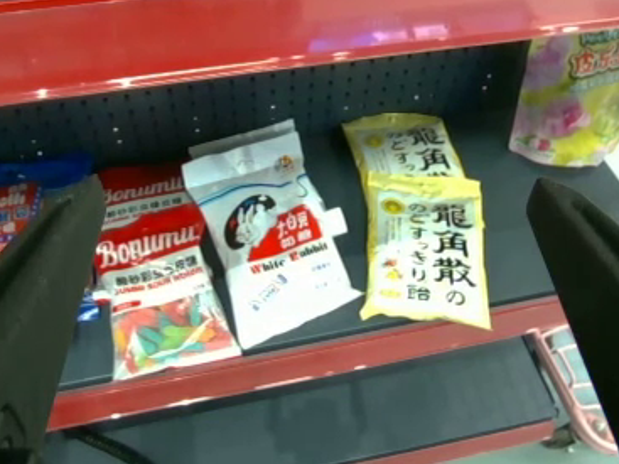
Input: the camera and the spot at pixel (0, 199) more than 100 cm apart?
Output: No.
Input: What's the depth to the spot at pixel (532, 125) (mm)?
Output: 706 mm.
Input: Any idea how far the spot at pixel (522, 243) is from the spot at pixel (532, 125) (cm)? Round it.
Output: 15 cm.
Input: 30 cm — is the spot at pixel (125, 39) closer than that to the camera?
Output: Yes.
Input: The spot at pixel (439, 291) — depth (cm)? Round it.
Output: 59 cm.
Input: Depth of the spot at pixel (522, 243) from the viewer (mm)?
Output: 669 mm.
